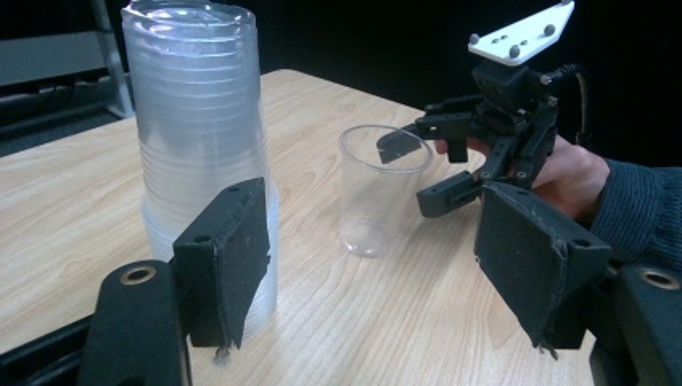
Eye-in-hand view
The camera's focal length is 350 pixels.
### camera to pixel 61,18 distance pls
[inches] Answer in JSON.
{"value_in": 60.3}

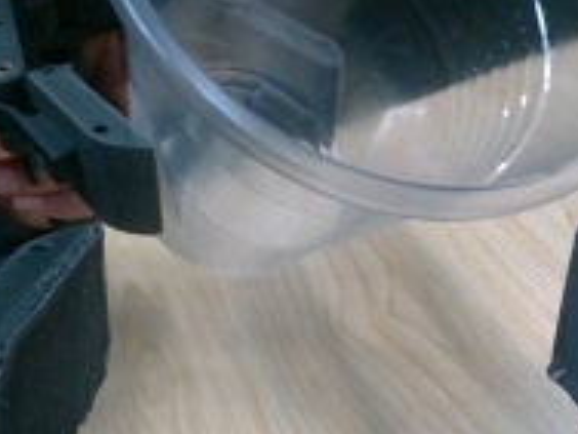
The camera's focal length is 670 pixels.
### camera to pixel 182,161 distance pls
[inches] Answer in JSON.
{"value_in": 4.3}

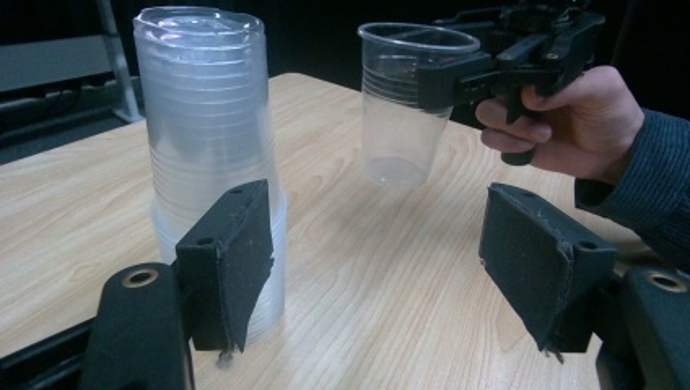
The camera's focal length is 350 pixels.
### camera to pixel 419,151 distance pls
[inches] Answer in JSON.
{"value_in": 8.9}

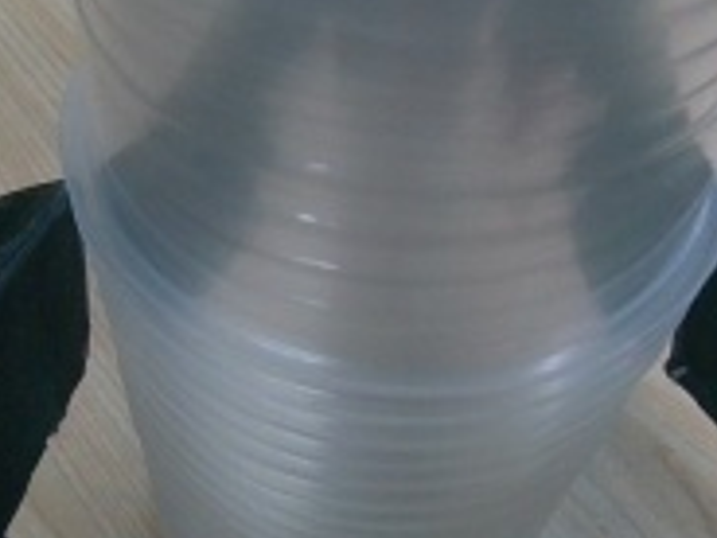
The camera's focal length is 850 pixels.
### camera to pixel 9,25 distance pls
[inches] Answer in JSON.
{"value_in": 9.7}

